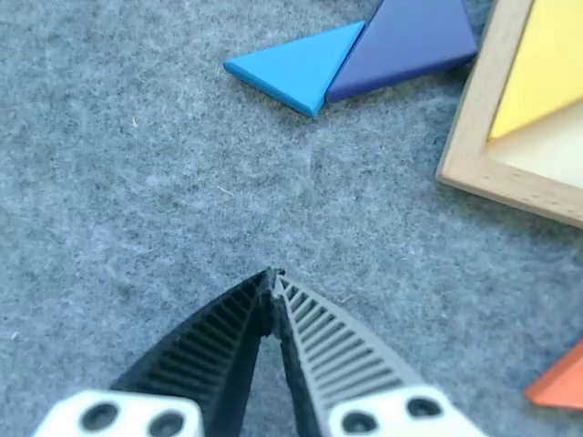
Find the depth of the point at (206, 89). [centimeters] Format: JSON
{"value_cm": 13.9}
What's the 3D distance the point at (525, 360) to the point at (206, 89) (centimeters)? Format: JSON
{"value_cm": 13.1}
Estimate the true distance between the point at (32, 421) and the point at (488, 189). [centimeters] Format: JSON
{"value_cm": 16.5}
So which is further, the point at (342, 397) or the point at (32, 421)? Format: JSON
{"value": "point at (32, 421)"}
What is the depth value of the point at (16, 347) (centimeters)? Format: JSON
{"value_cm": 14.2}
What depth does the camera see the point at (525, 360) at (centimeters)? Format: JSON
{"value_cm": 12.2}
